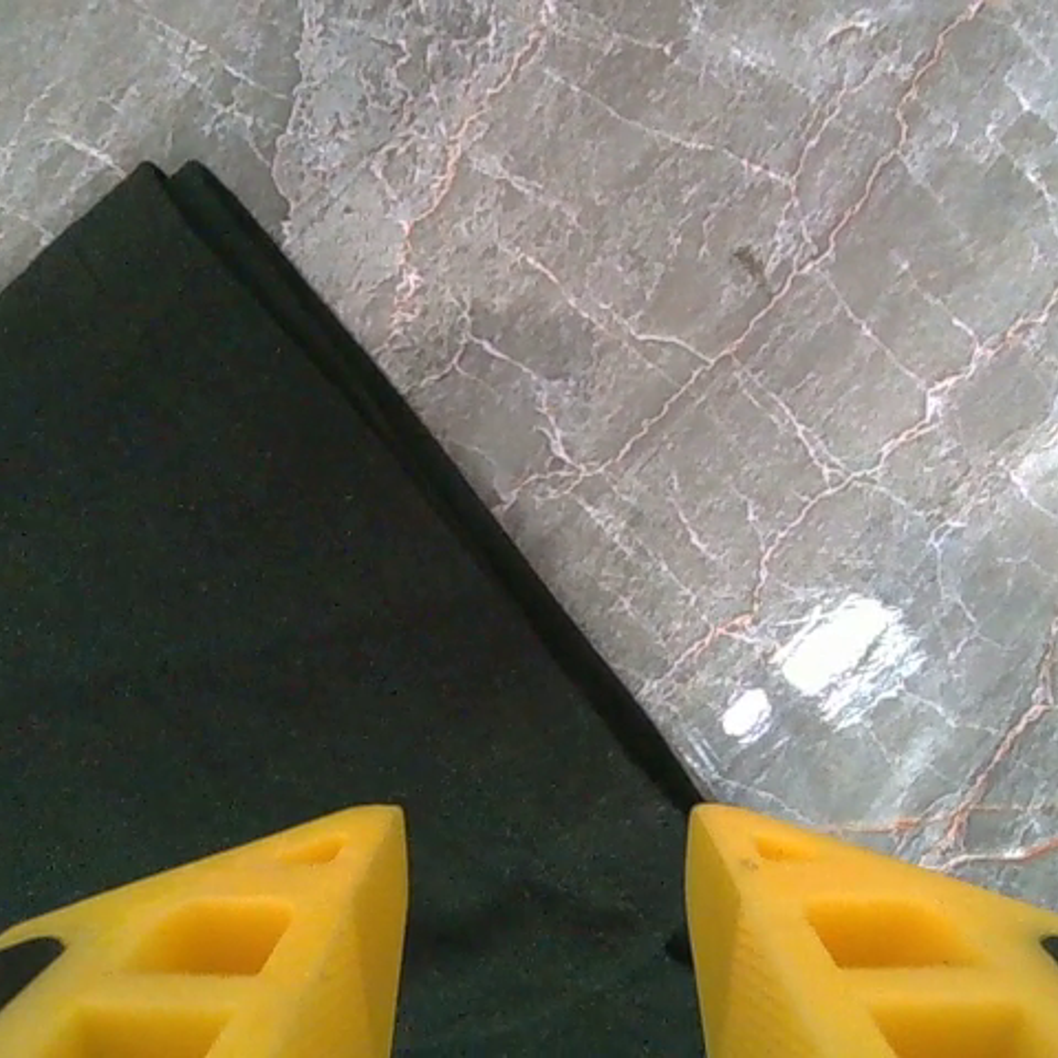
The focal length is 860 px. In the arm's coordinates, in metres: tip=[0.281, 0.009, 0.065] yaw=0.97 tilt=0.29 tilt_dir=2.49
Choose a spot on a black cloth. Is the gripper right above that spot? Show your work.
Black cloth: at (177, 600)
Spot straight below the gripper: (544, 679)
Gap right in the picture: about -0.061 m
Gap up in the picture: about 0.014 m
Picture right, in the arm's axes = (cos(yaw), sin(yaw)) = (cos(0.97), sin(0.97)) = (0.565, 0.825)
Picture up, in the arm's axes = (-sin(yaw), cos(yaw)) = (-0.825, 0.565)
Move = gap right * picture right + gap up * picture up = -0.061 * (0.565, 0.825) + 0.014 * (-0.825, 0.565) = (-0.046, -0.042) m
Target = tip + move = (0.281, 0.009) + (-0.046, -0.042) = (0.235, -0.033) m
Length of the move = sqrt((-0.046)^2 + (-0.042)^2) = 0.062 m
Lined up (within 0.02 m)? 0.062 >= 0.02, so no
